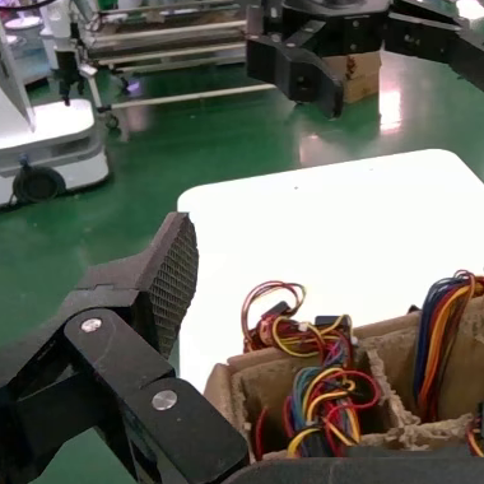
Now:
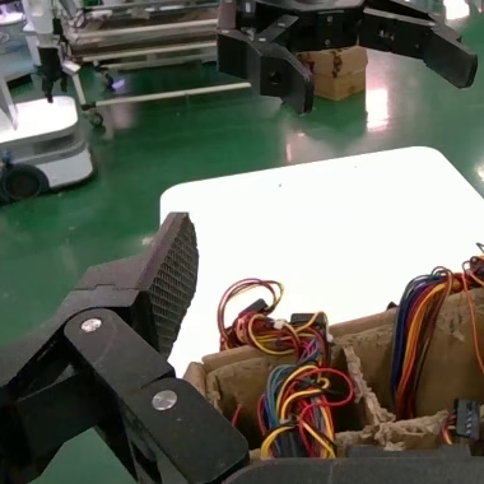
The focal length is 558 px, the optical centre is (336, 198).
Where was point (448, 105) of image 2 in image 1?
[462, 107]
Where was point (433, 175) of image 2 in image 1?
[449, 177]
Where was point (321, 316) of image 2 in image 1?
[345, 319]
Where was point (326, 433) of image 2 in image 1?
[353, 435]
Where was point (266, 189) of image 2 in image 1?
[283, 191]
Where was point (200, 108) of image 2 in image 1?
[214, 111]
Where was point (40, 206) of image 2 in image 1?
[57, 208]
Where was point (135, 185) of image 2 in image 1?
[151, 187]
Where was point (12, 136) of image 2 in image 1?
[29, 139]
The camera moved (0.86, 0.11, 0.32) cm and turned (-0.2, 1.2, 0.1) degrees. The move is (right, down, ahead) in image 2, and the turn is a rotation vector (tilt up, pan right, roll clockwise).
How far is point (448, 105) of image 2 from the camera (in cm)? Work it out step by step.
In image 1: (462, 107)
Lens distortion: small
Corrected for the turn = (462, 107) rotated by (0.2, -1.2, -0.1) degrees = (450, 105)
Disparity in x = 450 − 448 = 2 px, too small to triangulate
Depth by eye ≈ 273.1 cm
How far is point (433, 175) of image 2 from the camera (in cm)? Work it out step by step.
In image 1: (449, 177)
Lens distortion: small
Corrected for the turn = (449, 177) rotated by (0.2, -1.2, -0.1) degrees = (437, 175)
Disparity in x = 437 − 433 = 4 px, too small to triangulate
Depth by eye ≈ 102.9 cm
